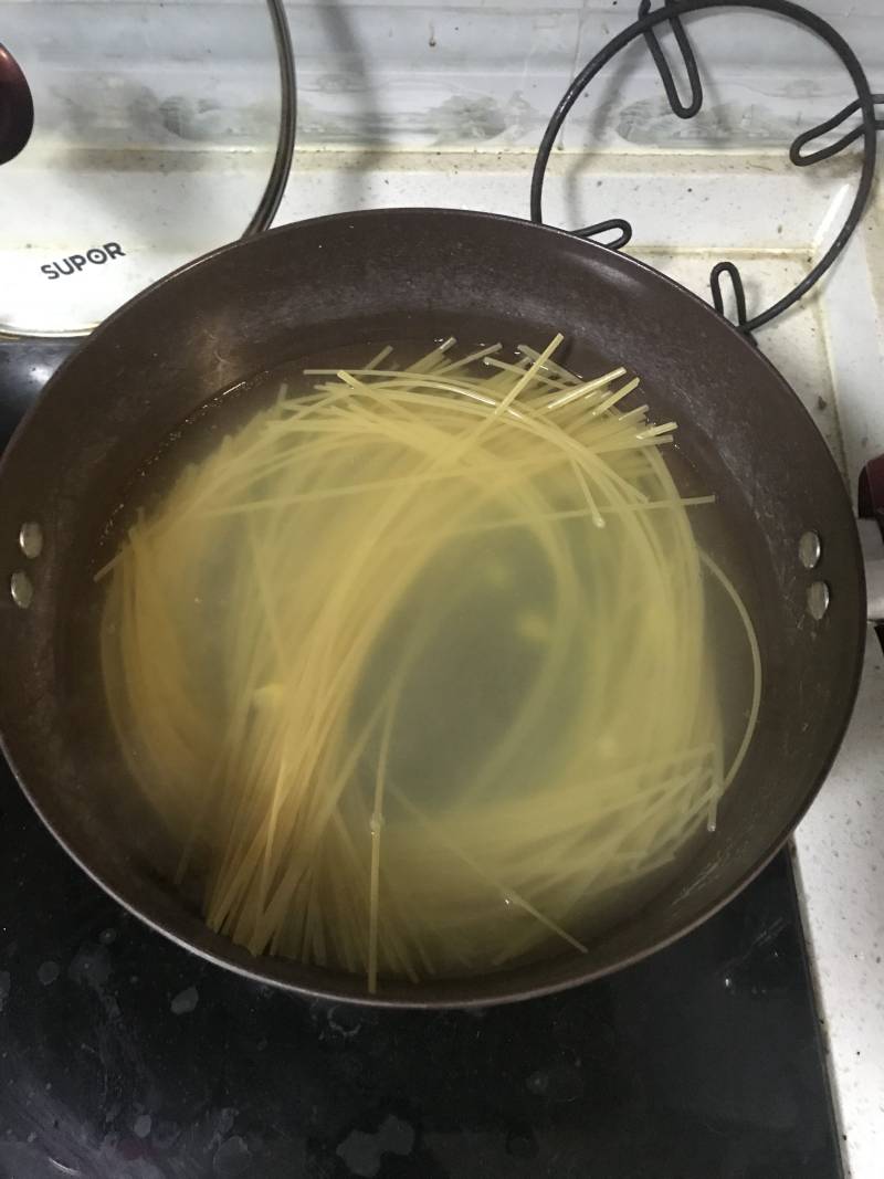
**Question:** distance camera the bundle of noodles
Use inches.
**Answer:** Around 20.6 inches

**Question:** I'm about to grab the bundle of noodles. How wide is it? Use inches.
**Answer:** Around 9.8 inches

